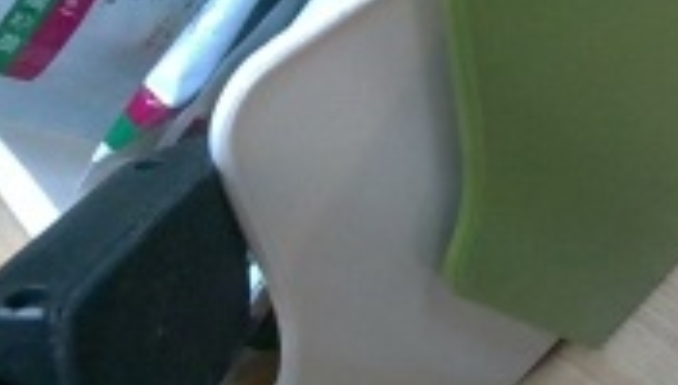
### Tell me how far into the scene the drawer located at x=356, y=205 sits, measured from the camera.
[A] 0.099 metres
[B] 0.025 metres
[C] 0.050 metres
[A] 0.099 metres

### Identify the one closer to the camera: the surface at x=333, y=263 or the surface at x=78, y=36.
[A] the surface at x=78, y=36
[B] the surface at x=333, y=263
[B] the surface at x=333, y=263

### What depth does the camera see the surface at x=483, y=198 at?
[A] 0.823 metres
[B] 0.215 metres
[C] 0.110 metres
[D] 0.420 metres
[C] 0.110 metres

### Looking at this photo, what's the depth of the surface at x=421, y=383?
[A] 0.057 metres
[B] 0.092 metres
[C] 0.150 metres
[C] 0.150 metres

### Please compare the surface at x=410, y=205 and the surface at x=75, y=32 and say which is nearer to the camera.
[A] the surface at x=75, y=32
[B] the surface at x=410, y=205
[B] the surface at x=410, y=205

